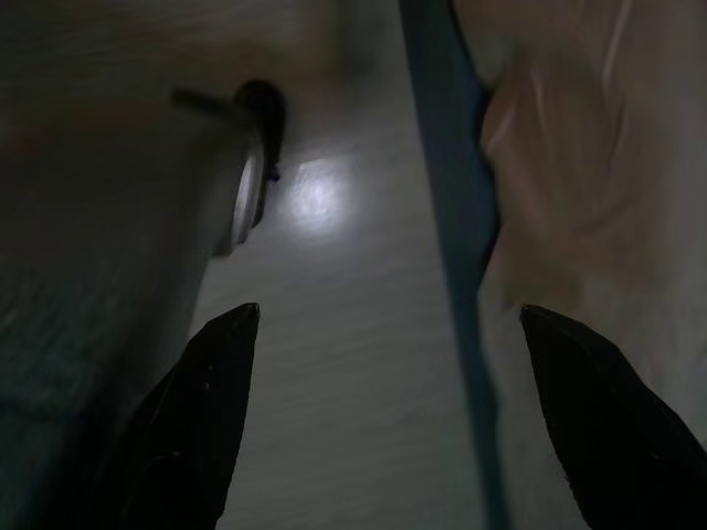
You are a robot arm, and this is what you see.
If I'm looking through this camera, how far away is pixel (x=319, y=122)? Around 0.561 metres
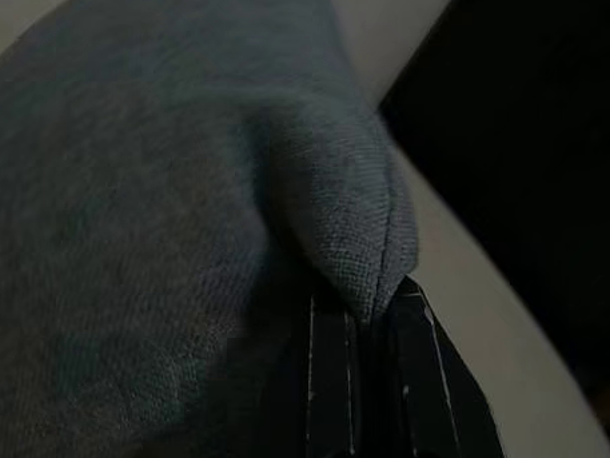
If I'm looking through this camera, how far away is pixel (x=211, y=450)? Around 0.089 metres
